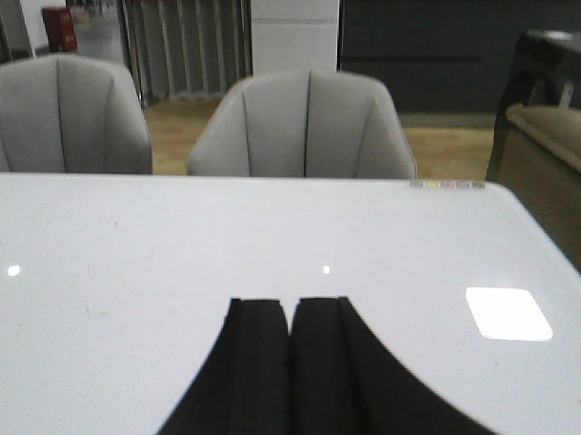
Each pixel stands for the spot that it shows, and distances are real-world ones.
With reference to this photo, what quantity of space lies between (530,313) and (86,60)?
42.99 inches

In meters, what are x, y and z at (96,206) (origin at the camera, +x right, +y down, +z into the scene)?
(-0.331, -0.020, 0.800)

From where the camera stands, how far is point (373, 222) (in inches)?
30.27

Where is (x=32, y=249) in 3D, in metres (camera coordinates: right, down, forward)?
(-0.375, 0.047, 0.683)

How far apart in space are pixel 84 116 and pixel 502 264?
97.2cm

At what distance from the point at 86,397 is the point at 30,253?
300 millimetres

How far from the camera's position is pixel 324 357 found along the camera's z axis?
3.64 inches

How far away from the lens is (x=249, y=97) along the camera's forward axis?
3.320ft

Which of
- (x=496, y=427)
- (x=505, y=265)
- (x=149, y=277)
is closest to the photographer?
(x=496, y=427)

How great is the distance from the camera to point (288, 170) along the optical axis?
1049 millimetres

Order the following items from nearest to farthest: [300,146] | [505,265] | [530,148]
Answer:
[505,265] < [300,146] < [530,148]

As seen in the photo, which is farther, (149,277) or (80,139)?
(80,139)

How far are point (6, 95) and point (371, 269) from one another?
977 mm

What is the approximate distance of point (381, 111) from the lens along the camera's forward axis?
3.127ft

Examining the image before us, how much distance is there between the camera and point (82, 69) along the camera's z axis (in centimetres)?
112.3

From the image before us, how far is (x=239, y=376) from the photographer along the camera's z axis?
0.083 meters

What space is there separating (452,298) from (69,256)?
1.733ft

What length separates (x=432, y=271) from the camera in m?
0.653

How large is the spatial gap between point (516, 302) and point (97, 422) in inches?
19.61

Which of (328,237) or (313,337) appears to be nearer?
(313,337)

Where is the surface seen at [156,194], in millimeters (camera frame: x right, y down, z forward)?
(-241, -41, 840)

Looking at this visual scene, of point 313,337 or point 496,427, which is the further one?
point 496,427

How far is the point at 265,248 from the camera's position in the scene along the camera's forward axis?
2.279ft
